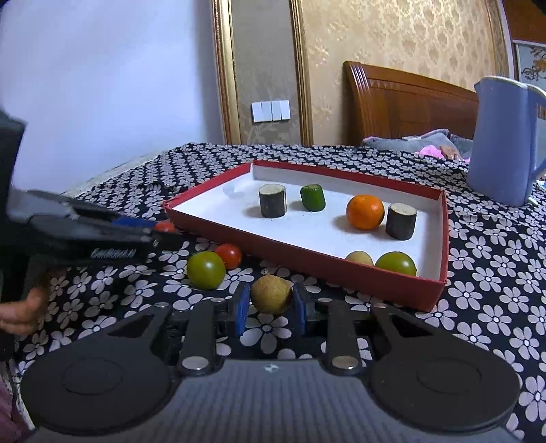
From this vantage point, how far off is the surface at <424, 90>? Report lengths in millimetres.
About 1163 mm

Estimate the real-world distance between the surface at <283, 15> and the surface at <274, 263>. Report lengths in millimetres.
About 1173 mm

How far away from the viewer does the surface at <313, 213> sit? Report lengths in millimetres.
About 318 mm

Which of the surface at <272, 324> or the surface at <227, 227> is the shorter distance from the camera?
The surface at <272, 324>

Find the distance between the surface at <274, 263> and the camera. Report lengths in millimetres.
About 243 mm

